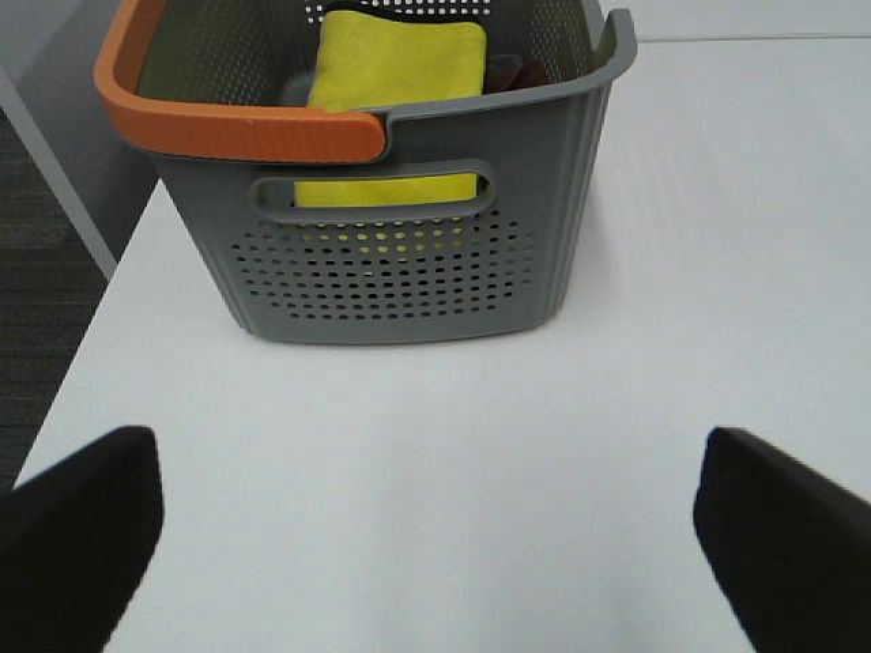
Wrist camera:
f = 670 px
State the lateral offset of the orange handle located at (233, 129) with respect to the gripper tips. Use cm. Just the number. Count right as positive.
-8.2
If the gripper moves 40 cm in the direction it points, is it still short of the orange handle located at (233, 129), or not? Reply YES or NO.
NO.
